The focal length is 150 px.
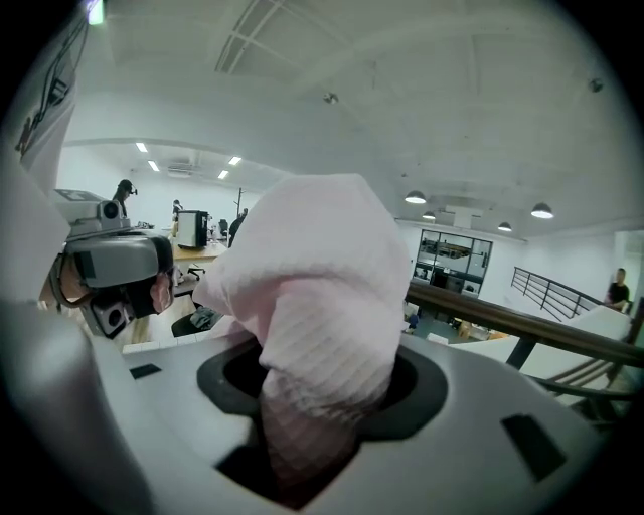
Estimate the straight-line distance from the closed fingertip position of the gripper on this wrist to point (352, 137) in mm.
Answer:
3975

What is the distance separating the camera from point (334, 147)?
2.83m

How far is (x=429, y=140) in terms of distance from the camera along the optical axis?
230.8 cm

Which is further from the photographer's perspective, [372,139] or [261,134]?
[372,139]

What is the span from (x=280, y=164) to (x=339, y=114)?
1.58 meters

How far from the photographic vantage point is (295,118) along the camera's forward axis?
2.09 metres

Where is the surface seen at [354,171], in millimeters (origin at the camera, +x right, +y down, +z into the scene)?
(804, -2068, 3512)

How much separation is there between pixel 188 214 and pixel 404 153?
4.30 m

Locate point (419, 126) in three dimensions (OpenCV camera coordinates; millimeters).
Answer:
(1824, -2409, 2062)

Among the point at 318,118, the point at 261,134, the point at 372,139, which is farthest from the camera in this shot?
the point at 372,139

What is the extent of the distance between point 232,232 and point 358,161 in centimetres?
362.2

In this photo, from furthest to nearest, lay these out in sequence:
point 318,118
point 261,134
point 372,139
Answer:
1. point 372,139
2. point 318,118
3. point 261,134

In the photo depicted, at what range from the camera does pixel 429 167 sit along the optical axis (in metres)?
3.16

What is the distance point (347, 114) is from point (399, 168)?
7.073 feet

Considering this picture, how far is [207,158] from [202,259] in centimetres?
514.7

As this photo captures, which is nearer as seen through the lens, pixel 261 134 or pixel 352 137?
pixel 261 134

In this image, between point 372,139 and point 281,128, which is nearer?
point 281,128

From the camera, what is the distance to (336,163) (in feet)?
10.11

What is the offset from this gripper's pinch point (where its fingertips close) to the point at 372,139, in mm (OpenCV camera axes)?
(1124, -2604, 2716)

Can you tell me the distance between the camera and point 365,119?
7.566 ft

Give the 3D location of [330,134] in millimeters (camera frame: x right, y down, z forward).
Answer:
(155, -2429, 2617)

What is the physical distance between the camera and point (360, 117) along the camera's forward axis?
228.0 cm

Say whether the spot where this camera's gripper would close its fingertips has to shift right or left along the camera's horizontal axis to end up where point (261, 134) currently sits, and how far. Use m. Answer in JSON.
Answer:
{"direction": "left", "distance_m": 0.963}

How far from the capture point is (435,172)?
324.3 centimetres

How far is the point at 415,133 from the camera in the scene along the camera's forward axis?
2276 millimetres

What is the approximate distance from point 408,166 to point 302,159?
2854 mm
